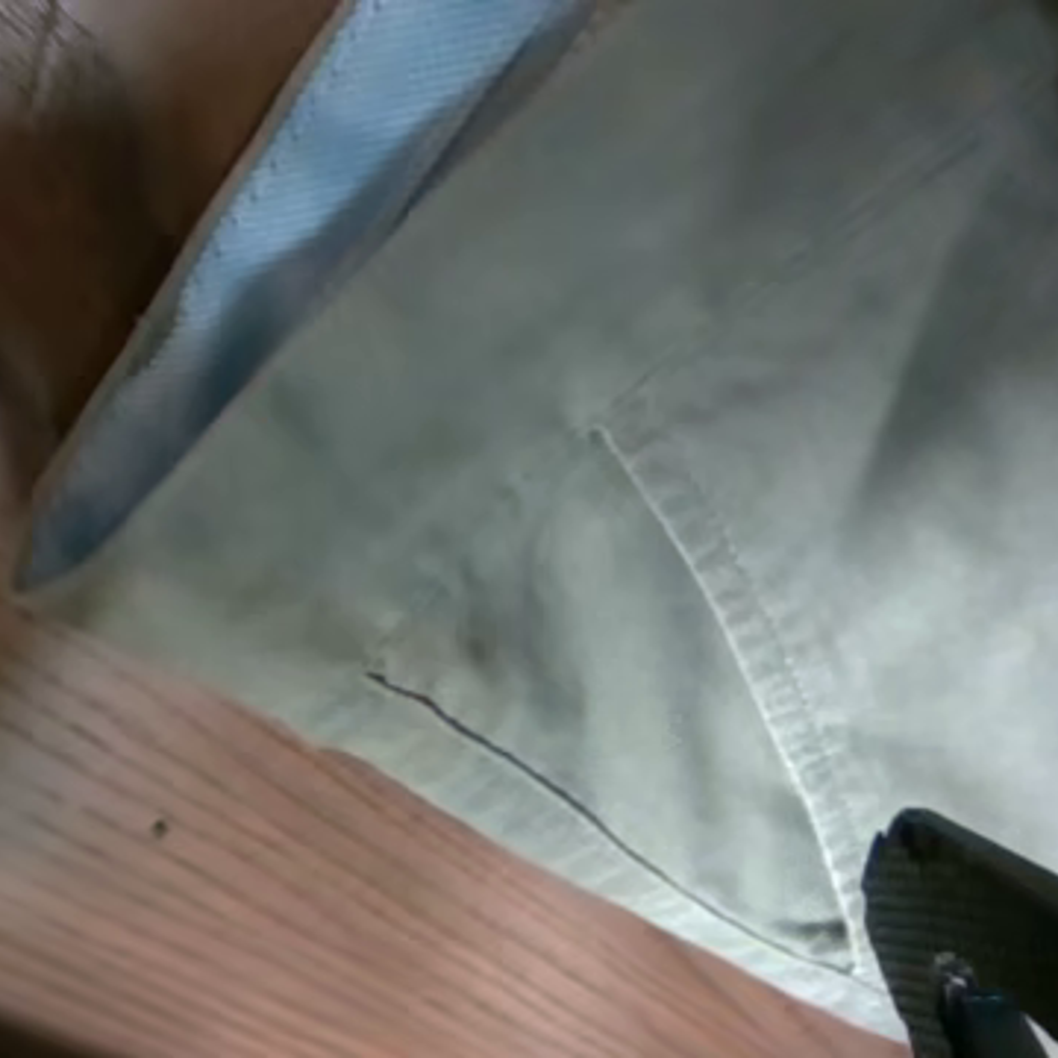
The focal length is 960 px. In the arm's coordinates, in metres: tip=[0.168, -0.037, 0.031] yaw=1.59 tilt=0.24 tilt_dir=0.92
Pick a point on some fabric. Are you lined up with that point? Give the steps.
Fabric: pixel (765, 509)
Going straight down, the gripper lands at: (362, 655)
Offset right in the picture ≈ 0.060 m
Offset up in the picture ≈ 0.007 m
Picture right, in the arm's axes = (cos(yaw), sin(yaw)) = (cos(1.59), sin(1.59)) = (-0.019, 1.000)
Picture up, in the arm's axes = (-sin(yaw), cos(yaw)) = (-1.000, -0.019)
Move = offset right × picture right + offset up × picture up = 0.060 × (-0.019, 1.000) + 0.007 × (-1.000, -0.019) = (-0.008, 0.060) m
New position = tip + move = (0.168, -0.037) + (-0.008, 0.060) = (0.160, 0.023) m
Length of the move = √((-0.008)² + 0.060²) = 0.061 m
Lined up (within 0.02 m)? 0.061 ≥ 0.02, so no
